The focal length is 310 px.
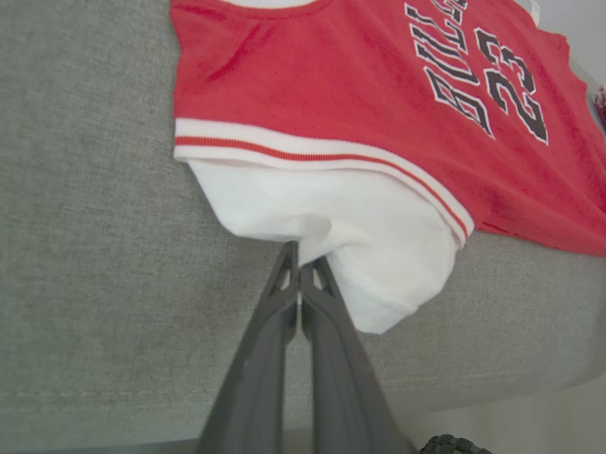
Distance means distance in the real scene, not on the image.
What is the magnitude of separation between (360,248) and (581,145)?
11.36 inches

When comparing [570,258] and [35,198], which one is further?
[570,258]

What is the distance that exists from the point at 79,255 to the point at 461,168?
17.4 centimetres

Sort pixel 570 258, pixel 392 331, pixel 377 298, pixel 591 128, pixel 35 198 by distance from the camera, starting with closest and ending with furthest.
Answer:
pixel 35 198 < pixel 377 298 < pixel 392 331 < pixel 570 258 < pixel 591 128

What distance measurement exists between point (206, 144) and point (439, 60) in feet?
0.548

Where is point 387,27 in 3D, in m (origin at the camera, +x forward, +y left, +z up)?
(0.172, -0.048, 0.115)

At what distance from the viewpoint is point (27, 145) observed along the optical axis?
9.2 centimetres

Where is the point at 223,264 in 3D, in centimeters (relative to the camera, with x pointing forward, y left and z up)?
(11.8, 3.1, -1.4)

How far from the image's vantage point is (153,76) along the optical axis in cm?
11.1

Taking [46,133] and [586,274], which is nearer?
[46,133]

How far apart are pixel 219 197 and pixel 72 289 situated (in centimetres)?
5.7

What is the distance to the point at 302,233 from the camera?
0.112 meters

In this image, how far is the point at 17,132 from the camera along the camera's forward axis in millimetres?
91

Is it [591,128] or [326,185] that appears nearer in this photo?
[326,185]

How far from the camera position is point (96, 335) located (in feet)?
0.335

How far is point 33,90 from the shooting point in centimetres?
9.4

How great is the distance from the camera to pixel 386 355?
0.155 m

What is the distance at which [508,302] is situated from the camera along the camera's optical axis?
0.198 m

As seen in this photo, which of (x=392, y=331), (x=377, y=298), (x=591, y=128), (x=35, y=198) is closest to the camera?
(x=35, y=198)

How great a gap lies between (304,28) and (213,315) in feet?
0.434

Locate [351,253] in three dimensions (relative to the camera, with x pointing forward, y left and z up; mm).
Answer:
(118, -18, -10)

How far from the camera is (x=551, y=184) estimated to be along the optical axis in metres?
0.227

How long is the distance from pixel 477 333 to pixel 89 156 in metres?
0.213
